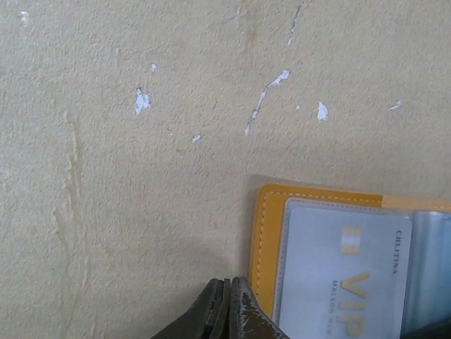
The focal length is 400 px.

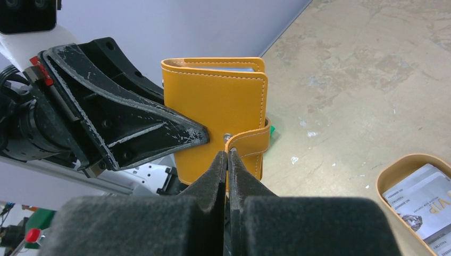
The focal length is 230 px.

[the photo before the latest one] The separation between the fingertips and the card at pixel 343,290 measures two inches.
